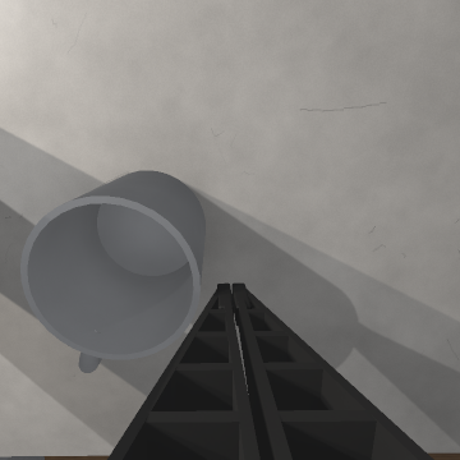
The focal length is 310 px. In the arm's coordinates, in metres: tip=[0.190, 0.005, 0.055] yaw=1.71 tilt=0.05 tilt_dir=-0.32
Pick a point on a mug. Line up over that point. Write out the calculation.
Mug: at (118, 267)
Where the gripper would land: (225, 242)
Gap right in the picture ≈ -0.075 m
Gap up in the picture ≈ -0.016 m
Picture right, in the arm's axes = (cos(yaw), sin(yaw)) = (cos(1.71), sin(1.71)) = (-0.139, 0.990)
Picture up, in the arm's axes = (-sin(yaw), cos(yaw)) = (-0.990, -0.139)
Move = gap right × picture right + gap up × picture up = -0.075 × (-0.139, 0.990) + (-0.016) × (-0.990, -0.139) = (0.026, -0.072) m
Goal = tip + move = (0.190, 0.005) + (0.026, -0.072) = (0.216, -0.067) m
Length of the move = √(0.026² + (-0.072)²) = 0.077 m
Lined up to begin with (within 0.02 m)? 0.077 ≥ 0.02, so no
